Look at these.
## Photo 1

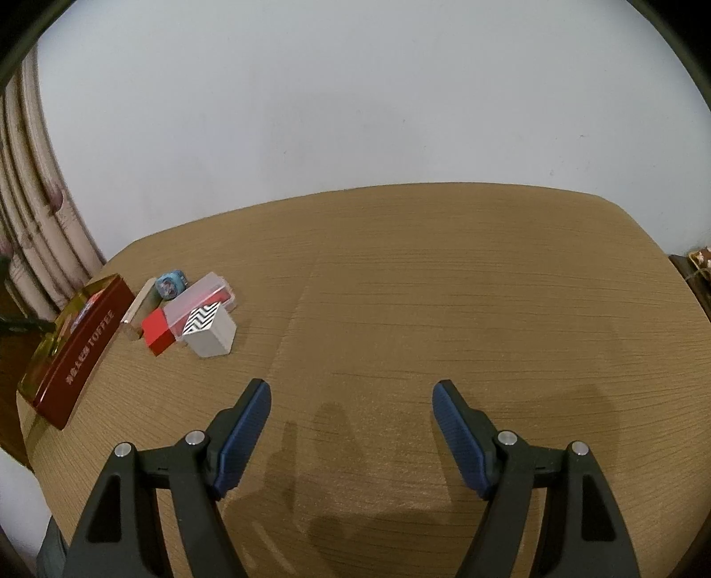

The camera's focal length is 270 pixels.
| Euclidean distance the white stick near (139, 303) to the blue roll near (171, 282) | 5.3 centimetres |
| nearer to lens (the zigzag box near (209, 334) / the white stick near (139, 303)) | the zigzag box |
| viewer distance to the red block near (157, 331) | 22.9 centimetres |
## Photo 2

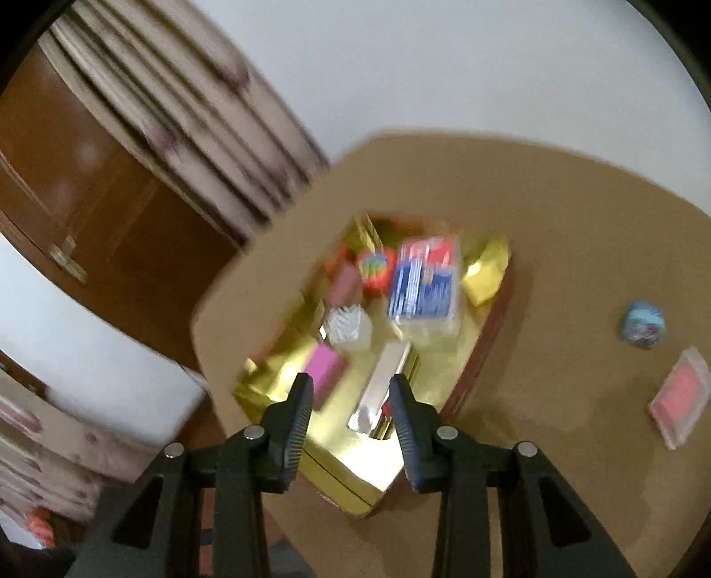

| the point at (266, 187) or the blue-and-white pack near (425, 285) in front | the blue-and-white pack near (425, 285) |
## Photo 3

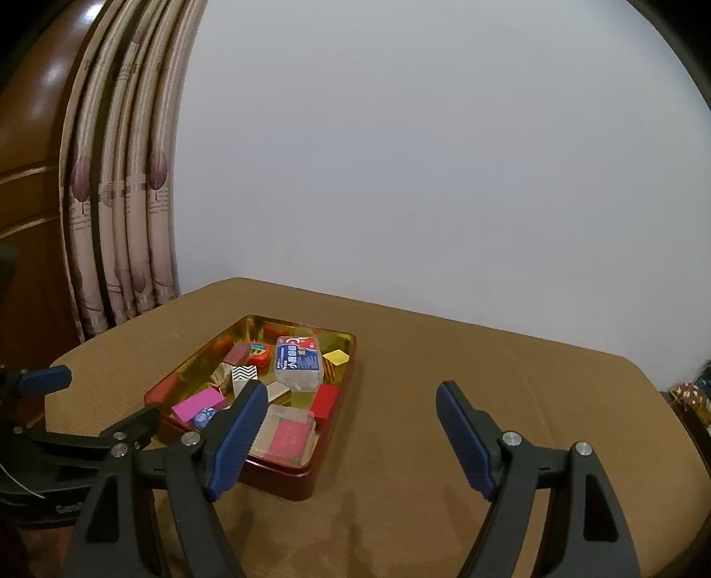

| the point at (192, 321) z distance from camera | 45.1 centimetres |
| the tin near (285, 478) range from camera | 17.6 centimetres |
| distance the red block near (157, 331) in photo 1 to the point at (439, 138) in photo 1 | 45.6 centimetres |
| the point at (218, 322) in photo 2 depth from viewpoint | 40.5 centimetres |
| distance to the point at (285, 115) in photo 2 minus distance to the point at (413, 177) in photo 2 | 29.1 centimetres |
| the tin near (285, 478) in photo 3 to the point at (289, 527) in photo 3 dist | 4.7 centimetres |
